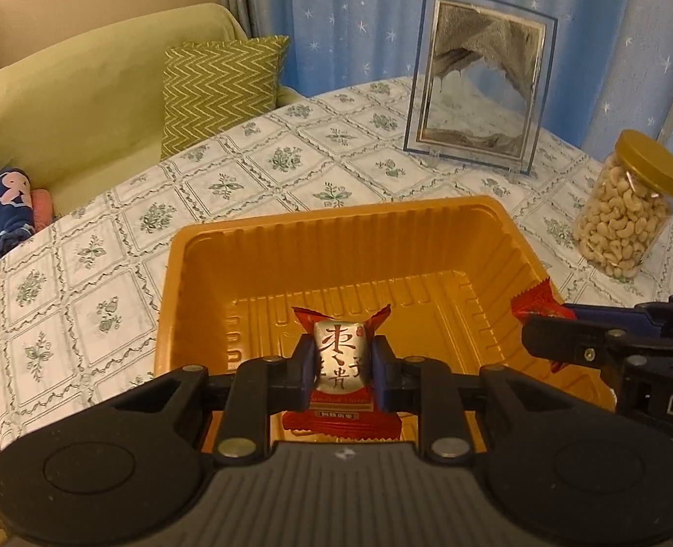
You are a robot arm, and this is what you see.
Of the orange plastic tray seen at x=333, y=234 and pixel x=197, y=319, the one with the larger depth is the orange plastic tray seen at x=333, y=234.
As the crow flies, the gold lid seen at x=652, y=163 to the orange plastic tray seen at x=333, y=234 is 304 mm.
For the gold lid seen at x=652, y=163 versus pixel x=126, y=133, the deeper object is pixel x=126, y=133.
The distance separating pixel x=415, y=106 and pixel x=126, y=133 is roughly 1000 mm.
